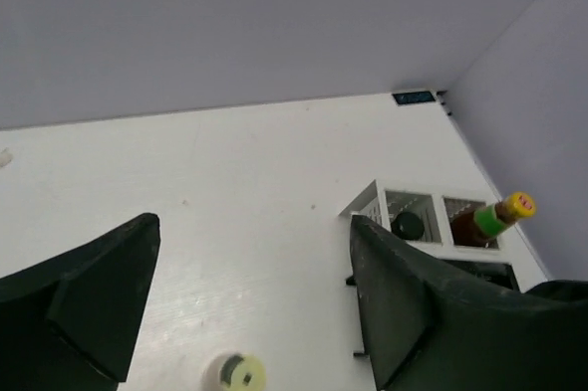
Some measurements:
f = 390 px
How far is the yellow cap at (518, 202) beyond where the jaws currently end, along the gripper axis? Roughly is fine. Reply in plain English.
0.20 m ahead.

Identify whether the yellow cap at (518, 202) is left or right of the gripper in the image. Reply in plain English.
It's right for the yellow cap at (518, 202).

